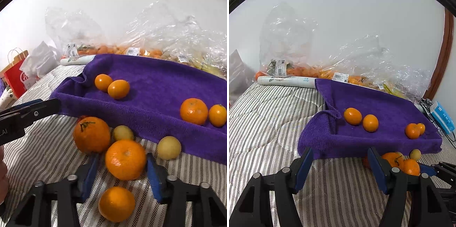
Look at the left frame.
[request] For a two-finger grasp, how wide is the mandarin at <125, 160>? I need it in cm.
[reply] Looks like 4.0cm.
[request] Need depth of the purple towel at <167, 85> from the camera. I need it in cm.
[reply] Roughly 21.8cm.
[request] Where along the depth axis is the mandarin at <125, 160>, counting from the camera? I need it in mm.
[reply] It's roughly 100mm from the lens.
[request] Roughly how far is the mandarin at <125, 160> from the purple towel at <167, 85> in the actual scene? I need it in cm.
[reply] ~18.6cm
